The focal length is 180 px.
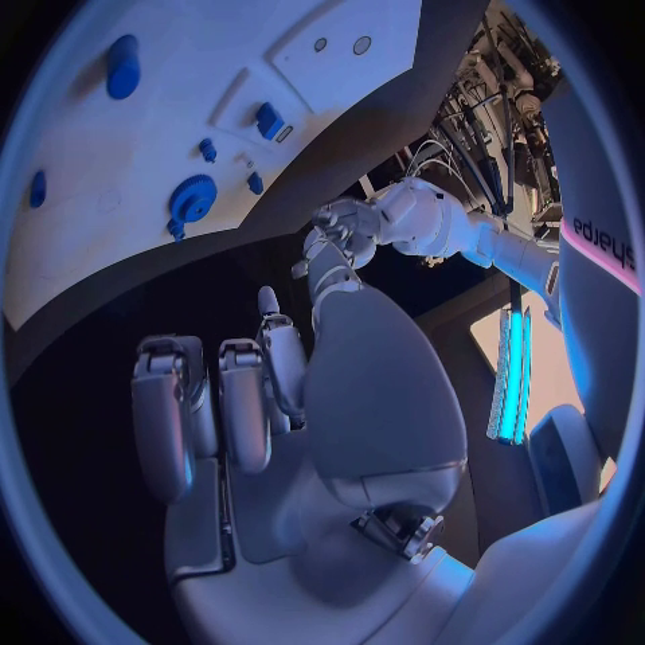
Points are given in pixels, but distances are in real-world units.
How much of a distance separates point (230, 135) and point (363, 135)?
29.2 cm

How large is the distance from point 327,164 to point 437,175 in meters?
1.29

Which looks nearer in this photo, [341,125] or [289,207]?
[341,125]

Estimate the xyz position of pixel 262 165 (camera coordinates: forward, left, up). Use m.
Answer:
(0.219, 0.081, 0.182)

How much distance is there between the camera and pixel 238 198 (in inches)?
9.86

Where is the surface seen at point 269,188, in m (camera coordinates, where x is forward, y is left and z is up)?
(0.296, 0.091, 0.199)

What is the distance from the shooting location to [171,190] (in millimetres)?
135

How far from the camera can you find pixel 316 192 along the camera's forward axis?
1.544ft

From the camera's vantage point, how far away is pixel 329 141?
0.26m

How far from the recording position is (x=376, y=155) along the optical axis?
1.435 feet

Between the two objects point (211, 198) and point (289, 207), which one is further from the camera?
point (289, 207)

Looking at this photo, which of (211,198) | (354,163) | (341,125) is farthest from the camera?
(354,163)

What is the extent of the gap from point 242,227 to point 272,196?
0.09 m

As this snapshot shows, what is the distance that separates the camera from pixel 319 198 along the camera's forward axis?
531 millimetres

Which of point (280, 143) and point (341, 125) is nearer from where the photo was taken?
point (280, 143)

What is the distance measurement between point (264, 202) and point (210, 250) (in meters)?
0.14

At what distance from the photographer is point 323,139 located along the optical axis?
0.24m

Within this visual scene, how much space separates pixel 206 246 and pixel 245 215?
95 mm

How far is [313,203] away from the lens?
21.50 inches

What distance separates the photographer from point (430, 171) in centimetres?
107.1

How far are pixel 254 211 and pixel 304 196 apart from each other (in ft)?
0.55

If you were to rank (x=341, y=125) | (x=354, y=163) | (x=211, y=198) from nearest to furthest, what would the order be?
(x=211, y=198)
(x=341, y=125)
(x=354, y=163)

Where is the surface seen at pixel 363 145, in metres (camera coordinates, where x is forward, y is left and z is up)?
(0.342, -0.107, 0.332)
